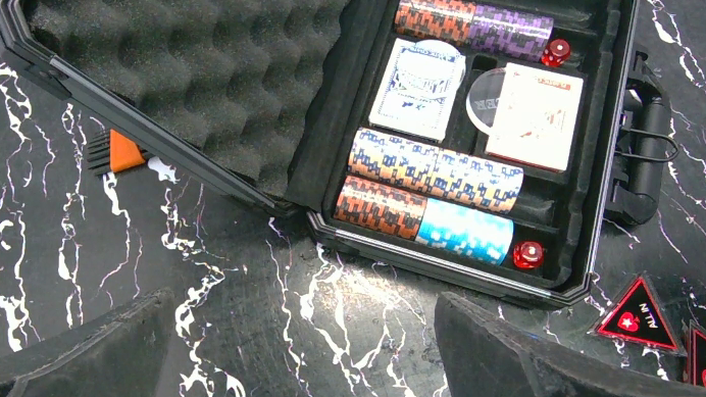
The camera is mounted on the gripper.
1. Looking at this frame, should the TCP go left to align with the tan-and-blue roll at (x=477, y=182)? Answer in JSON.
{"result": false}
2. how far ahead along the gripper direction is the tan-and-blue roll at (x=477, y=182)
Answer in centimetres. No need to be exact. Answer in JSON.
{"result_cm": 18}
